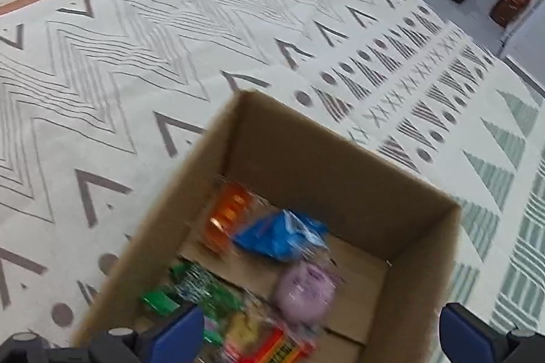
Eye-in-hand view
Panning which way, right or left, would bring the open cardboard box at 422,283 through the centre of the view before it exits?
right
Would cropping away the right half of the photo leave the part of the open cardboard box at 422,283 in it?
no
